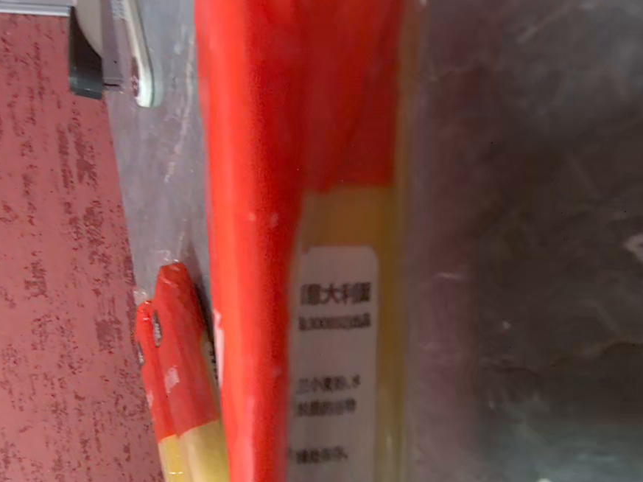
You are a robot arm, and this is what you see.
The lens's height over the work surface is 102 mm.
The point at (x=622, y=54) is 0 mm above the work surface.
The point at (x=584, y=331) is 0 mm above the work surface.
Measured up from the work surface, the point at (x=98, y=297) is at 36 mm.
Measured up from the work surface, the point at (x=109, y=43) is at 26 mm.
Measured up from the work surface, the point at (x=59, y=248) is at 72 mm.
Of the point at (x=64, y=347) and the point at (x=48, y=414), the point at (x=64, y=347) is lower.
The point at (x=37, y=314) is 108 mm above the work surface.
